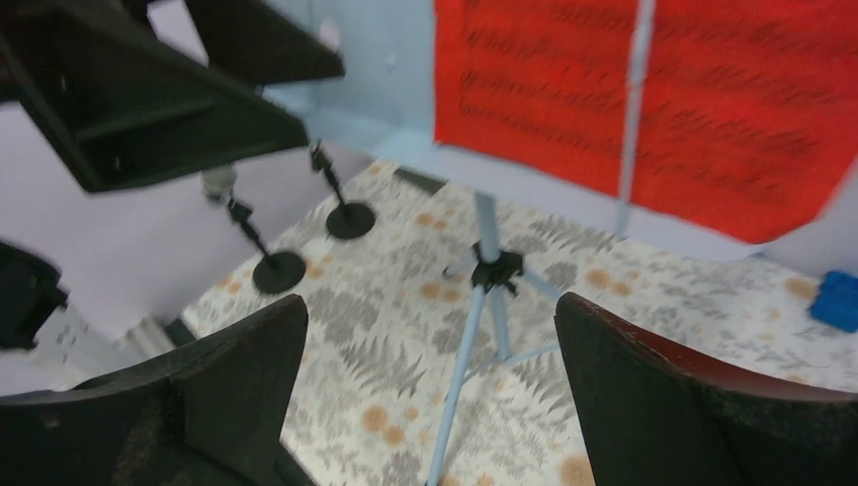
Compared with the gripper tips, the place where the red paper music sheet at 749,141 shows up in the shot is higher.
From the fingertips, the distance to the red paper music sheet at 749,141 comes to 6.3 inches.
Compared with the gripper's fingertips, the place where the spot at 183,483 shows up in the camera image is lower.
